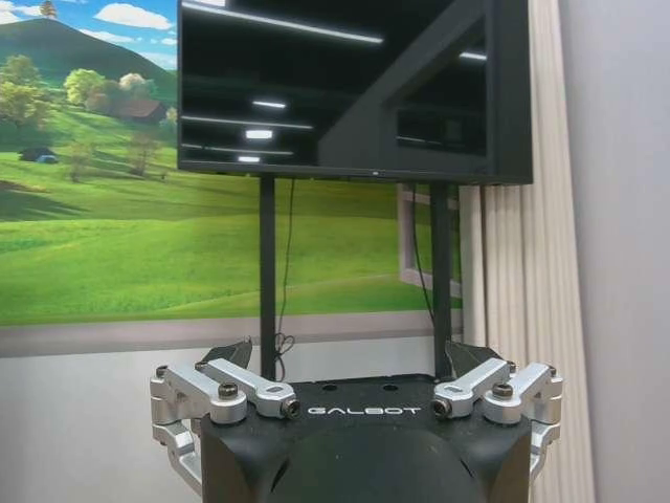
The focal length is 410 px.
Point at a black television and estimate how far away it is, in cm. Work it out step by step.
Pixel: (345, 84)
Endpoints: (178, 92), (528, 92)
Apparent span = 528 - 178 = 350 px
Actual span ≈ 94.2 cm
Depth = focal length * actual span / apparent span = 410 * 94.2 / 350 = 110.3 cm
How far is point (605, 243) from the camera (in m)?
1.217
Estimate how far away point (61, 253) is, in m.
1.118
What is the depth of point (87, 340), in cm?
112.2
